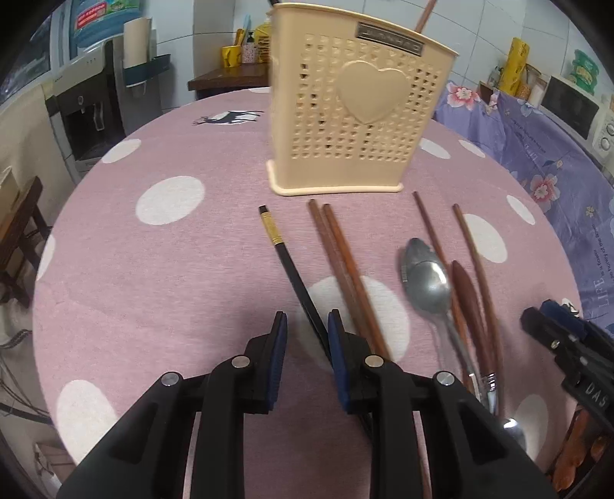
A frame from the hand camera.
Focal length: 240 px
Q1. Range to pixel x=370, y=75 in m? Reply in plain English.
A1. It's 0.121 m away.

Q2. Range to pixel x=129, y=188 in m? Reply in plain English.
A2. It's 0.193 m away.

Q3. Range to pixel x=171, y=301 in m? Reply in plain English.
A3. It's 0.131 m away.

